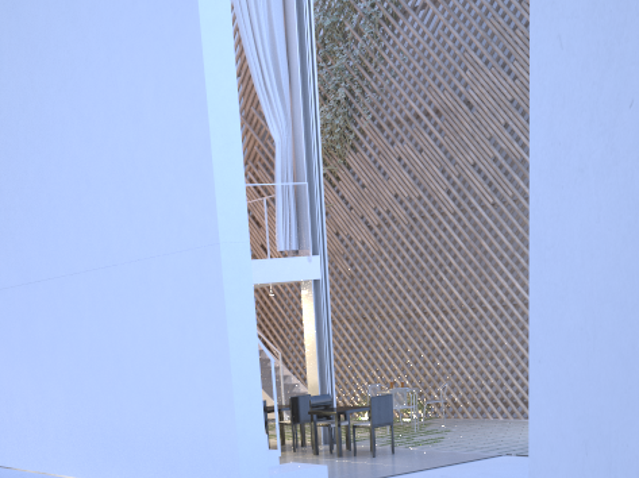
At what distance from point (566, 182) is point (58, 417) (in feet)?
23.4

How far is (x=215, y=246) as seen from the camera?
655 centimetres

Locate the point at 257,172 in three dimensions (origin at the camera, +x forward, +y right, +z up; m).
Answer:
(12.43, -0.62, 0.60)

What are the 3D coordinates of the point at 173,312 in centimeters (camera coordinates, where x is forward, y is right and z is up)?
(697, -85, -39)

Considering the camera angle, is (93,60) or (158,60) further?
(93,60)

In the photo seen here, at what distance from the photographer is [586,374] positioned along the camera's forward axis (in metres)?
1.82

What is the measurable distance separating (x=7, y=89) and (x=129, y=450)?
264 centimetres

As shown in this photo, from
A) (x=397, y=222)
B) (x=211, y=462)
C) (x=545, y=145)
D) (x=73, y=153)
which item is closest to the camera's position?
(x=545, y=145)

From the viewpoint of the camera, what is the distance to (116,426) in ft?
25.3

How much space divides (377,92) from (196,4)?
15.5 ft

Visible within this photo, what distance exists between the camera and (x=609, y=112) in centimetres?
182

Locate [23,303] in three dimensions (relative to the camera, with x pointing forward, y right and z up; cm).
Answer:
(885, -220, -41)

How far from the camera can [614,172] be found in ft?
5.92

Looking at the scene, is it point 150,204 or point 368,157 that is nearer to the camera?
point 150,204

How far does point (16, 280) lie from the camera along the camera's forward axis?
29.2 feet

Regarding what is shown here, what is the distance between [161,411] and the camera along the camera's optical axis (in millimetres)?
7175

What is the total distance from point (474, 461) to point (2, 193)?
13.2ft

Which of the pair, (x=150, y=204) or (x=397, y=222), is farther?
(x=397, y=222)

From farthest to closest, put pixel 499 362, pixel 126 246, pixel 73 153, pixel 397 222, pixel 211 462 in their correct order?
pixel 397 222, pixel 499 362, pixel 73 153, pixel 126 246, pixel 211 462

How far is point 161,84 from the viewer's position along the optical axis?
693 cm

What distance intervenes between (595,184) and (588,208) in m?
0.03

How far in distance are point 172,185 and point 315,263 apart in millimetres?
2463

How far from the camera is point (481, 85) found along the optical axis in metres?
10.3
